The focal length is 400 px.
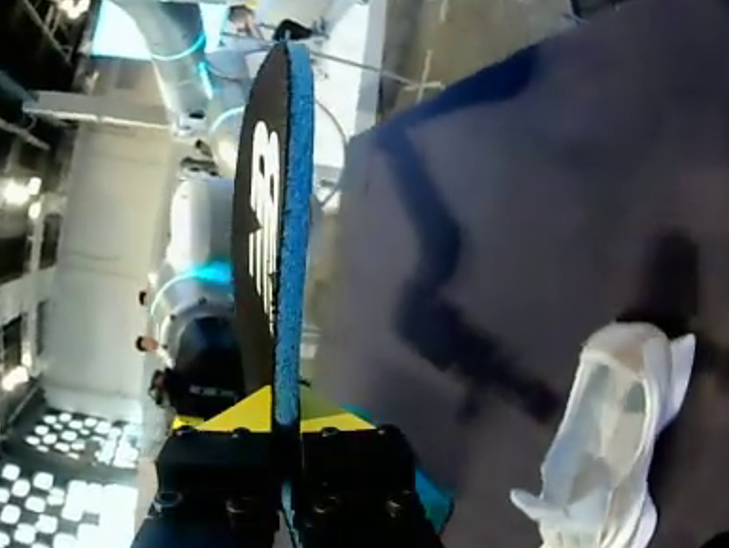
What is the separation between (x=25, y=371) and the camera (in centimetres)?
588.2

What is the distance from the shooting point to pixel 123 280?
21.604 feet

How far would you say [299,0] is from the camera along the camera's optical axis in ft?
10.071

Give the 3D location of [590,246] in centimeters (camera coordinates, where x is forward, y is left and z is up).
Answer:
(38.3, -24.6, 2.3)

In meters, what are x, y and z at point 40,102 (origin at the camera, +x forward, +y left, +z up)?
(4.644, 5.397, 2.845)

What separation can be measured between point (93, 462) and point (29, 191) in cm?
560.7

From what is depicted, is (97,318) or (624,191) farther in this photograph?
(97,318)

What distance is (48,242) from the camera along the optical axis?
5.851 m

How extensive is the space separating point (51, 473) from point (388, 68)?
8589 mm

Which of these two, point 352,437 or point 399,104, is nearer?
point 352,437

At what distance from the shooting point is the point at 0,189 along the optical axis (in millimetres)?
4544

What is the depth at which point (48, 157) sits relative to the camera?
557.4cm

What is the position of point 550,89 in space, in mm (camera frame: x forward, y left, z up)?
(435, -249, 223)

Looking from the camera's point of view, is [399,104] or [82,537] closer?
[399,104]

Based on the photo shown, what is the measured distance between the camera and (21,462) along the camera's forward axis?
4.984m

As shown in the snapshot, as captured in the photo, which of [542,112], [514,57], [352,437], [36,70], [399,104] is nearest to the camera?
[352,437]

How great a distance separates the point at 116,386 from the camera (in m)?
6.827

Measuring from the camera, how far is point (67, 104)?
16.028 ft

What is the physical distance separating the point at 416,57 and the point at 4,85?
611.4 cm

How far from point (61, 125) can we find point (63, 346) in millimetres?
4480

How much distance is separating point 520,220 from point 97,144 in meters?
7.763

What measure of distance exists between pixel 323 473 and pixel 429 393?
1.870 ft

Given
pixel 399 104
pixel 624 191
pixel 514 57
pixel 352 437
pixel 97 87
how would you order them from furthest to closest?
pixel 97 87, pixel 399 104, pixel 514 57, pixel 624 191, pixel 352 437
